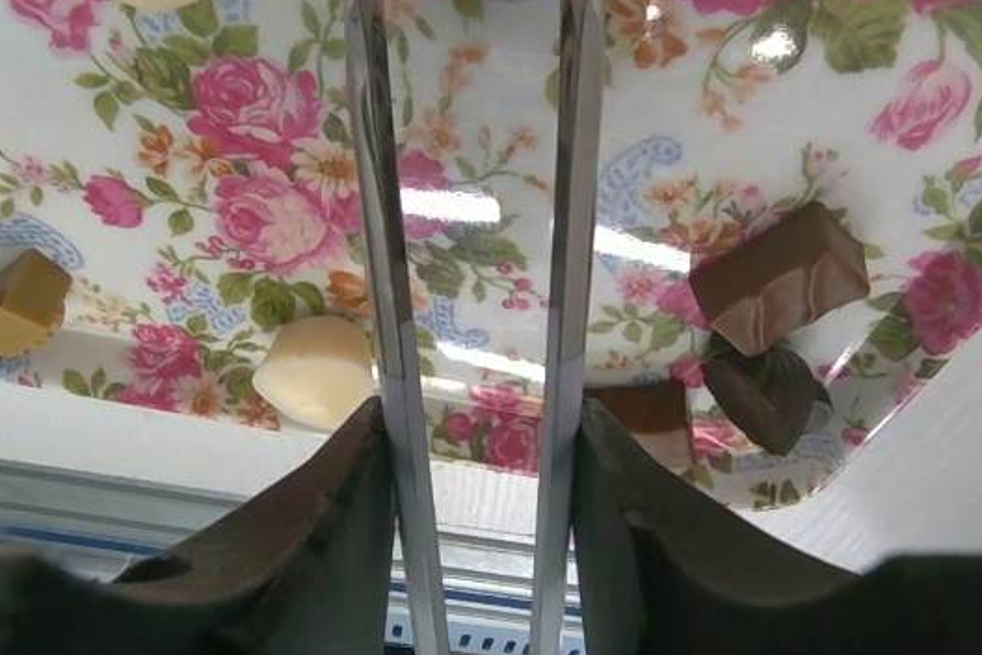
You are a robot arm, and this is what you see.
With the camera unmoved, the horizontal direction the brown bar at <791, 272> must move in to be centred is left.
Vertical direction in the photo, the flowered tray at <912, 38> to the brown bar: down.
